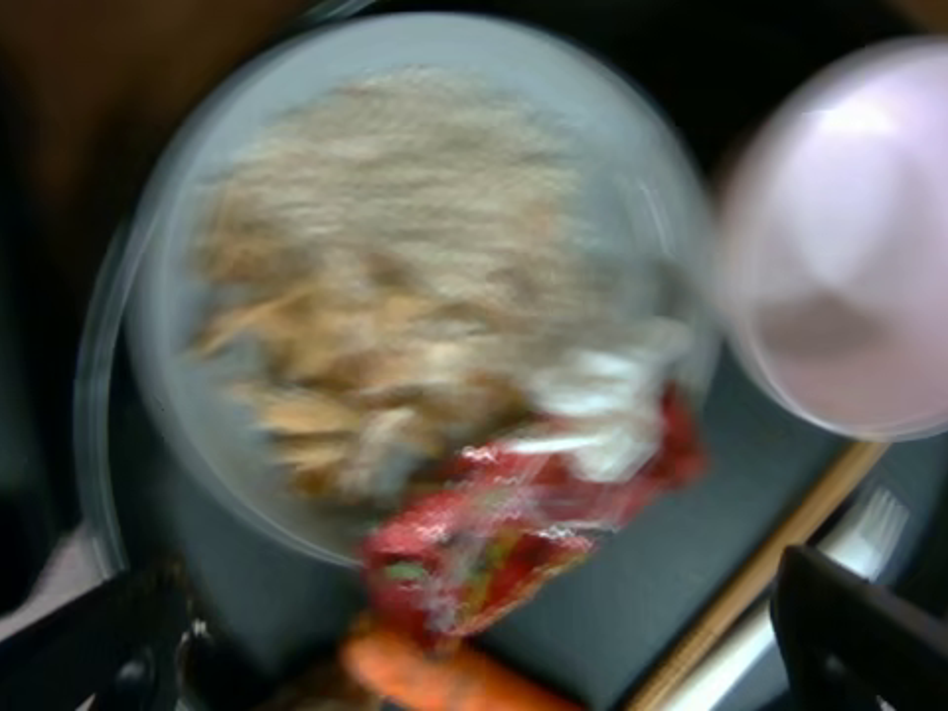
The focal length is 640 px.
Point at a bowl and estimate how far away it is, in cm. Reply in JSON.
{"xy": [913, 226], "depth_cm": 24.2}
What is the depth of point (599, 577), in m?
0.270
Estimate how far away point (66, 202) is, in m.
0.209
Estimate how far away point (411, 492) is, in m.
0.241
